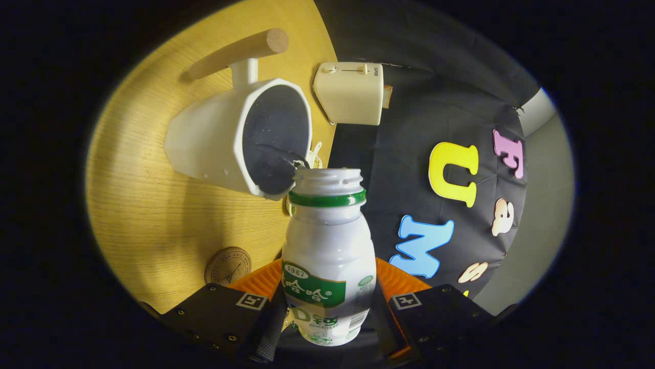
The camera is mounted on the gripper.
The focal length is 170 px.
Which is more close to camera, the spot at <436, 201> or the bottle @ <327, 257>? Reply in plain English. Measured from the camera, the closer of the spot at <436, 201> and the bottle @ <327, 257> is the bottle @ <327, 257>.
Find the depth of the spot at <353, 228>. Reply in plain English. Looking through the camera, the spot at <353, 228> is about 7.9 cm away.
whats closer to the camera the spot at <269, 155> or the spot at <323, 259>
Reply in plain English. Between the spot at <269, 155> and the spot at <323, 259>, the one more in the foreground is the spot at <323, 259>.
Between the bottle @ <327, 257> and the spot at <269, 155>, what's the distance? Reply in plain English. A straight line from the bottle @ <327, 257> to the spot at <269, 155> would be 9.5 cm long.
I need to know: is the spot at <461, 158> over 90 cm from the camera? no
